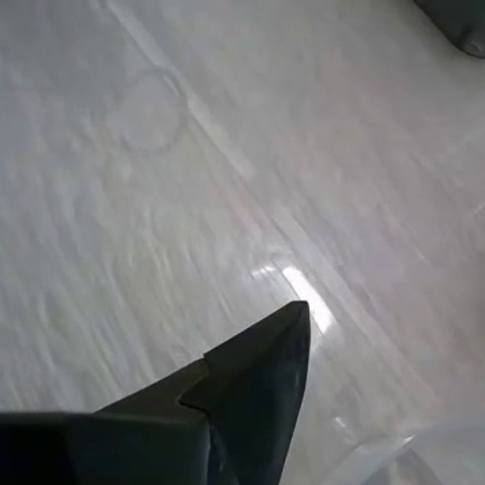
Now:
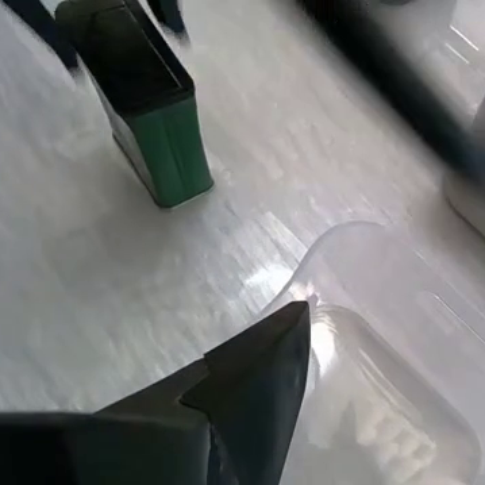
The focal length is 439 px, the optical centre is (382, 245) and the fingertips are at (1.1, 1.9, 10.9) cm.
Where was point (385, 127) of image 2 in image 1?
[462, 211]
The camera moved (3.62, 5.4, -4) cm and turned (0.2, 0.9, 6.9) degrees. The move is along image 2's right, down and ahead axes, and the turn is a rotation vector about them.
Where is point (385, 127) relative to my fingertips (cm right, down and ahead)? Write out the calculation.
In image 1: (462, 211)
Lens distortion: small
Without the rotation = (462, 211) rotated by (-0.2, -0.9, -6.9) degrees = (450, 204)
Parallax in y = 204 - 127 = 77 px
Pixels from centre = 204 - 245 = -41 px
Depth = (focal length * move down - pixels from centre * move ahead) / parallax = (439 * 5.4 - (-41) * (-4)) / 77 = (2370.6 - 164) / 77 = 2206.6 / 77 = 28.7 cm
Right of the camera = (x - centre x) * depth / focal length = (385 - 382) * 28.7 / 439 = 0.2 cm
Down from the camera = (y - centre y) * depth / focal length = (127 - 245) * 28.7 / 439 = -7.7 cm
Offset = (right, down, depth) - fingertips = (0.2, -7.7, 28.7) - (1.1, 1.9, 10.9) = (-0.9, -9.6, 17.8) cm
If I closed now, would that point be between the fingertips? no
